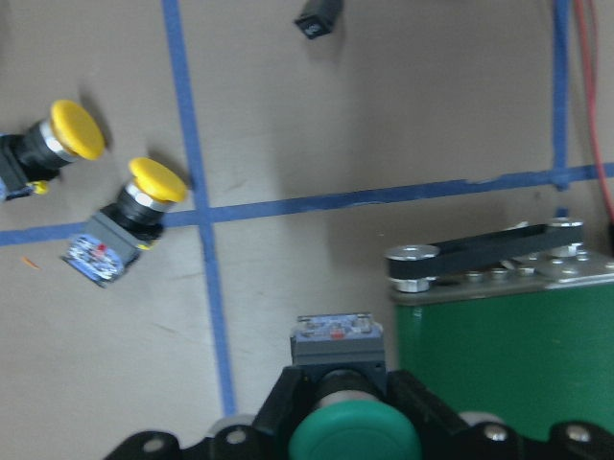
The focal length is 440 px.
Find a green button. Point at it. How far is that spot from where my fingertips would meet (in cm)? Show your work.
Where the fingertips would meet: pixel (344, 391), depth ≈ 16.0 cm
Green button: pixel (350, 430), depth ≈ 11.3 cm
Ahead = object depth - fingertip depth = 11.3 - 16.0 = -4.7 cm
Right of the fingertips ≈ -0.2 cm
Down from the fingertips ≈ -0.7 cm
Distance = √(ahead² + right² + down²) = √((-4.7)² + (-0.2)² + (-0.7)²) = 4.8 cm
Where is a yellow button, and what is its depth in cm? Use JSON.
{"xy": [75, 128], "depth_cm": 25.3}
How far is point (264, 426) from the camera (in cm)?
11.3
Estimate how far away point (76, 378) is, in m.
0.314
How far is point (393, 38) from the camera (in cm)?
27.6
